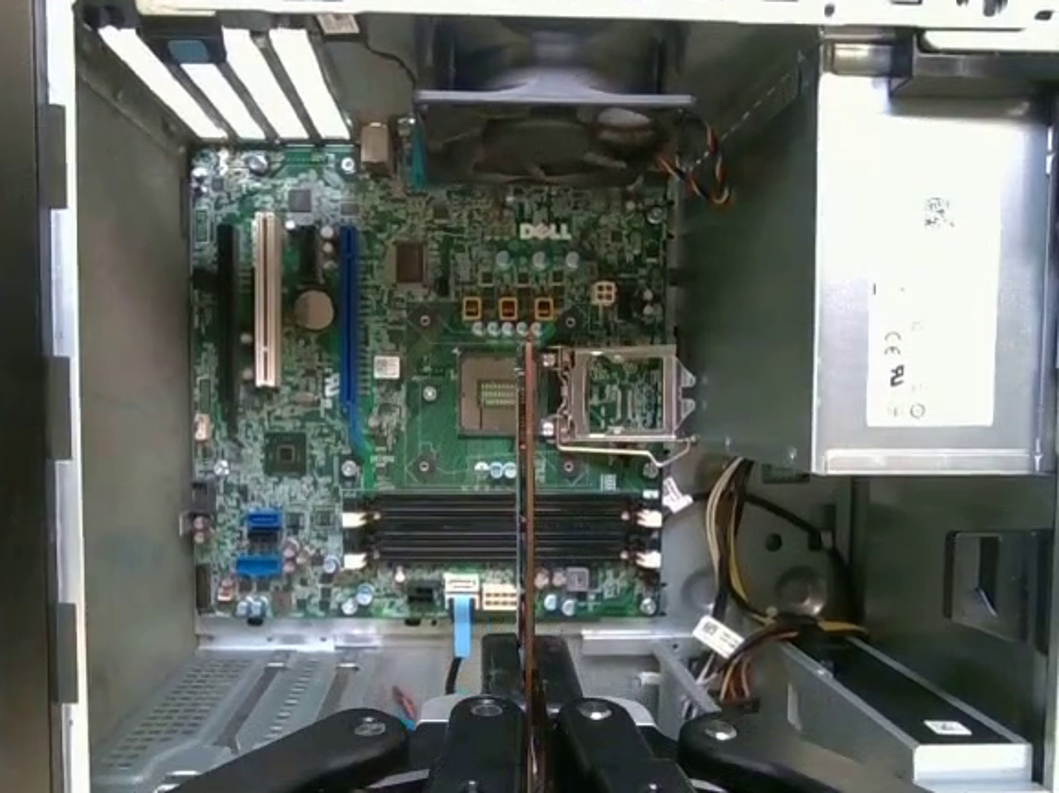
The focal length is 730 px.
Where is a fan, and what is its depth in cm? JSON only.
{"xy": [539, 105], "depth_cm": 23.3}
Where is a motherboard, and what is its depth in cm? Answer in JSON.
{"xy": [369, 303], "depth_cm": 37.1}
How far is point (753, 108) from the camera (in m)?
0.28
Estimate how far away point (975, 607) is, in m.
0.24
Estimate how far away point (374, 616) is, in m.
0.38
